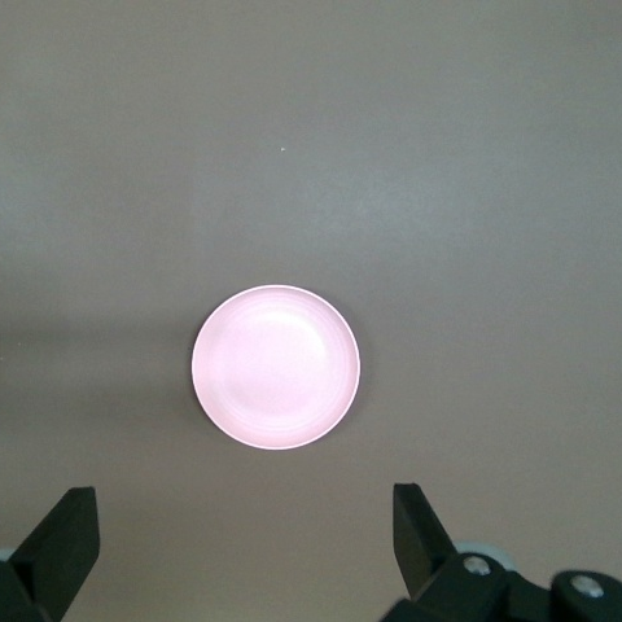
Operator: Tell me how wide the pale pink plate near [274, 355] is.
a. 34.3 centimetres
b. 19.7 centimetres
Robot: b
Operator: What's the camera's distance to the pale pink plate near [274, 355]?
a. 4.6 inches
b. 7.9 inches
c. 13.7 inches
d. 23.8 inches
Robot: d
